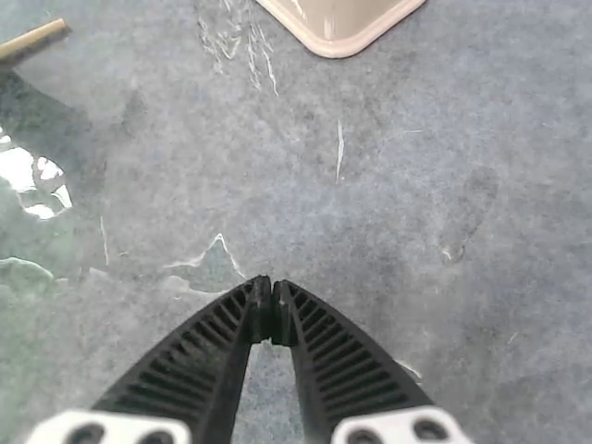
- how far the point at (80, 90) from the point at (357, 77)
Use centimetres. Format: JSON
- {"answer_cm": 13.5}
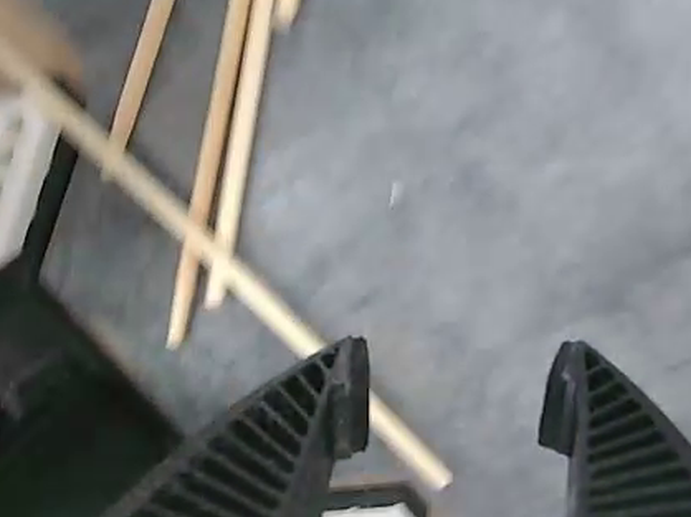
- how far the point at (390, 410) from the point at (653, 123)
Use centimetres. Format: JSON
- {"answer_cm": 12.2}
